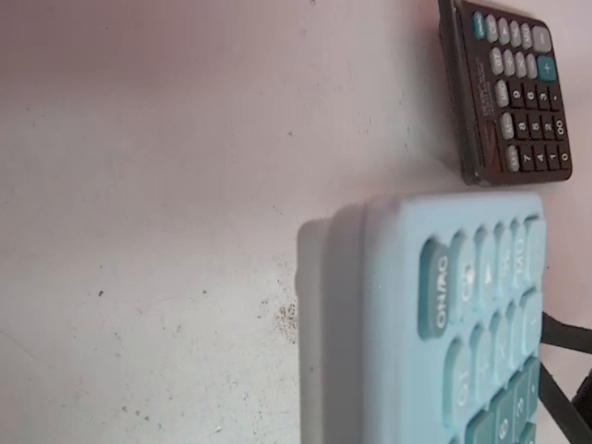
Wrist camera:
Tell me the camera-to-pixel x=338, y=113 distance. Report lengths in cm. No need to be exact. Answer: Its depth is about 34 cm.
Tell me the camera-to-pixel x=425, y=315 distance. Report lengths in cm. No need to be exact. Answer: Its depth is about 9 cm.
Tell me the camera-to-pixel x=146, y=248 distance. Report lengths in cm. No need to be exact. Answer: Its depth is about 28 cm.
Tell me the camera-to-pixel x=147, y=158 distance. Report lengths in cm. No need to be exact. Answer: Its depth is about 29 cm.
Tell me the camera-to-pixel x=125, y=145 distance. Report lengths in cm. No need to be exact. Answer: Its depth is about 28 cm.
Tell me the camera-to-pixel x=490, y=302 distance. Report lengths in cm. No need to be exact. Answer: Its depth is about 12 cm.
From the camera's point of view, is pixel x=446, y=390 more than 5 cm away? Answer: yep
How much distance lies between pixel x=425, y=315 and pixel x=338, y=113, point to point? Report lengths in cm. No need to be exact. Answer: About 27 cm.
